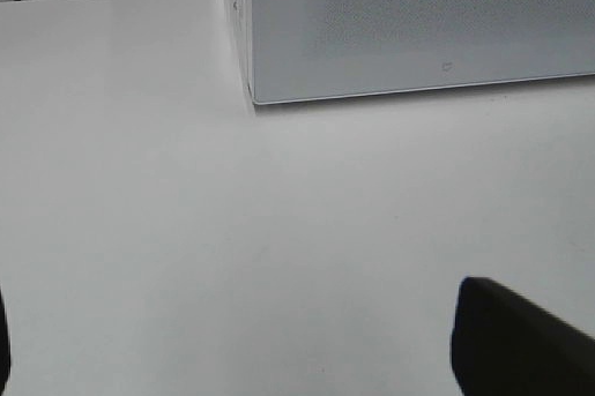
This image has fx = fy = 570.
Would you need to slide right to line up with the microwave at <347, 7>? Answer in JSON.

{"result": true}

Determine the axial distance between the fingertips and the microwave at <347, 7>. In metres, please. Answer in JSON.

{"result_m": 0.361}

